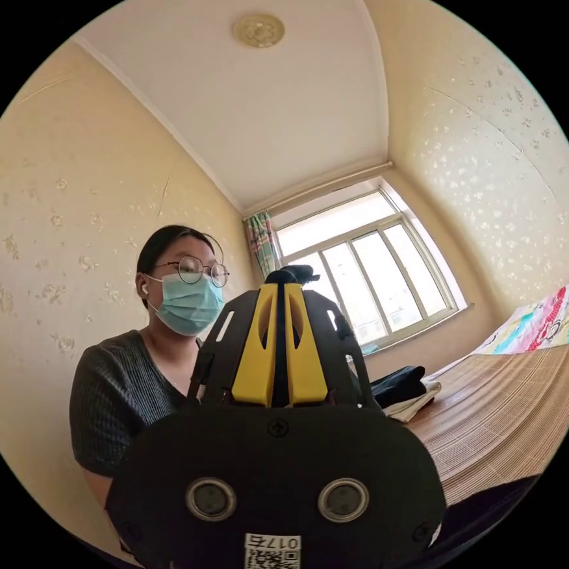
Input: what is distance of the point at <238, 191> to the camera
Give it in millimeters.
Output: 2951 mm
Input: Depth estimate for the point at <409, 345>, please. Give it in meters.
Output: 1.796 m
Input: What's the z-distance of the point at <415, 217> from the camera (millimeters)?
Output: 2285 mm
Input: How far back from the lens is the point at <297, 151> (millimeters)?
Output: 2516 mm
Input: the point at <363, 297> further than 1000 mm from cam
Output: yep
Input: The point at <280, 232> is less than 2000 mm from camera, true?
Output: nope
